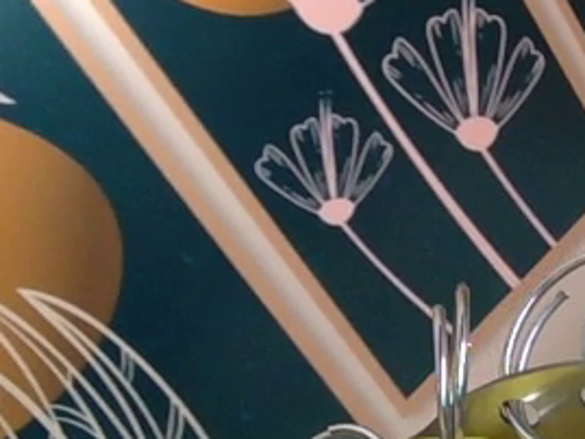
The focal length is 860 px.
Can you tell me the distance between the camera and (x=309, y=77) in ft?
2.205

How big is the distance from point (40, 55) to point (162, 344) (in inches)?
8.49

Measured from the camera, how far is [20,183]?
0.601 meters

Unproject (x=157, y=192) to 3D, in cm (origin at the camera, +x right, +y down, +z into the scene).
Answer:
(-9.3, -2.0, 63.5)

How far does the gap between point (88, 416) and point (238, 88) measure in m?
0.253

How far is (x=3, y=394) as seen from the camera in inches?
23.82

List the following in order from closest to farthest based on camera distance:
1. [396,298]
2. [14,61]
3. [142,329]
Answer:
[14,61], [142,329], [396,298]

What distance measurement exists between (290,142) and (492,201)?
196 millimetres

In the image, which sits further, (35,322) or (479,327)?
(479,327)

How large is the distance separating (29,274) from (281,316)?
0.182 metres

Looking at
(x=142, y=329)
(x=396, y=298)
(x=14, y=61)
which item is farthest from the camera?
(x=396, y=298)

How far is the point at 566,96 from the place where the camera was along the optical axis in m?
0.770

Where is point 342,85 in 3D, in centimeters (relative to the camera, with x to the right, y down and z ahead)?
(4.1, -10.6, 68.3)

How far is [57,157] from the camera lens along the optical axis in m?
0.608

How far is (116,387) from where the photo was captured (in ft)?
2.074

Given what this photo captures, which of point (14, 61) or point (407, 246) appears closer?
point (14, 61)

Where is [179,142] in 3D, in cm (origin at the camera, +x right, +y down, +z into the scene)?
(-7.9, -5.6, 63.7)

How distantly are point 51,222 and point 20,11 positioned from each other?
5.52 inches

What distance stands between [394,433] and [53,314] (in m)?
0.284

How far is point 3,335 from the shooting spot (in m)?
0.603

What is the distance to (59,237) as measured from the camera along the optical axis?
61.2cm

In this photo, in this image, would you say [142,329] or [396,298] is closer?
[142,329]

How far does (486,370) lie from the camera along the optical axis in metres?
0.748
